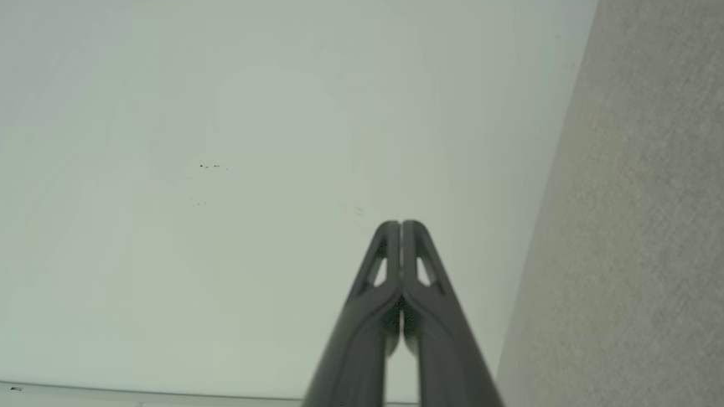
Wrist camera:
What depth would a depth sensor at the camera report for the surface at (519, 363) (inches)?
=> 18.4
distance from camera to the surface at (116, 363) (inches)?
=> 44.1
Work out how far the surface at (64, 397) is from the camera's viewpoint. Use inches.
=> 41.0
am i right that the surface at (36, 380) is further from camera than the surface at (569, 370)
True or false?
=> true
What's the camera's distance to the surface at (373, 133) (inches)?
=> 25.5
